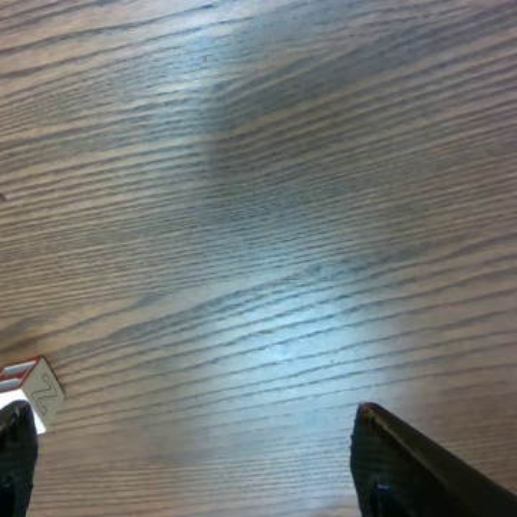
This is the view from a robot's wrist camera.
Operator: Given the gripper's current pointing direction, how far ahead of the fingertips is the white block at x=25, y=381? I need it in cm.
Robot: 12.8 cm.
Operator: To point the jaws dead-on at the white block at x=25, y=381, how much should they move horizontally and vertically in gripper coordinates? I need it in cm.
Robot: Left 9.1 cm, down 9.4 cm.
